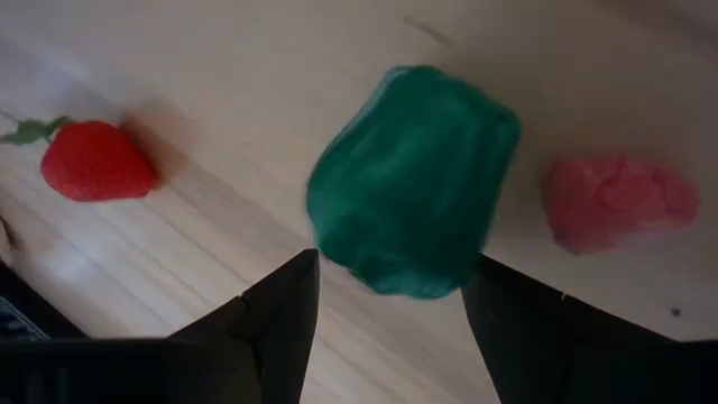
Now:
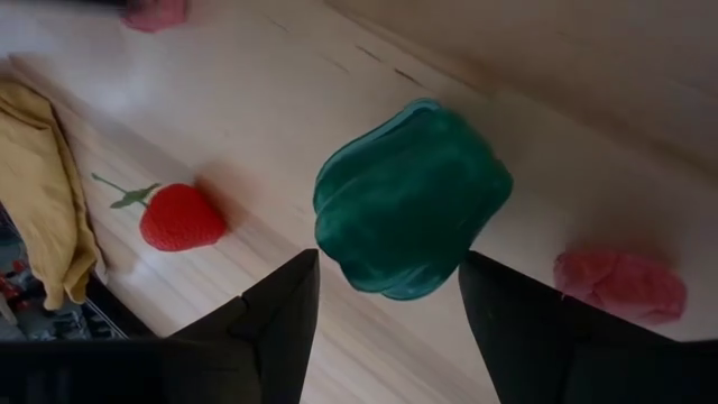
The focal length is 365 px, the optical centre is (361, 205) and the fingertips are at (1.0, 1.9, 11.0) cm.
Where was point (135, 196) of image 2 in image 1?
[34, 129]
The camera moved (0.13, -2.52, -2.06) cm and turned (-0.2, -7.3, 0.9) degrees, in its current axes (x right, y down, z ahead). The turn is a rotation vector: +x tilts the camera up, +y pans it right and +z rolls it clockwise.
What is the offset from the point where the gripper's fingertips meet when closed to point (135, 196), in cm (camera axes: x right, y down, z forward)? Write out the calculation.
In image 1: (34, 129)
Lens distortion: small
Without the rotation = (34, 129) rotated by (0.2, 7.3, -0.9) degrees = (108, 139)
Disparity in y = 139 - 196 = -57 px
Pixels from centre = 139 - 205 = -66 px
Depth = (focal length * move down - pixels from centre * move ahead) / disparity = (365 * (-2.52) - (-66) * (-2.06)) / (-57) = (-919.8 - 135.96) / (-57) = -1055.76 / (-57) = 18.5 cm
Right of the camera ~ -11.6 cm
Down from the camera ~ -0.4 cm
From the fingertips = (right, down, depth) - fingertips = (-11.6, -0.4, 18.5) - (1.0, 1.9, 11.0) = (-12.6, -2.3, 7.5) cm
Is that point where the fingertips would close? no
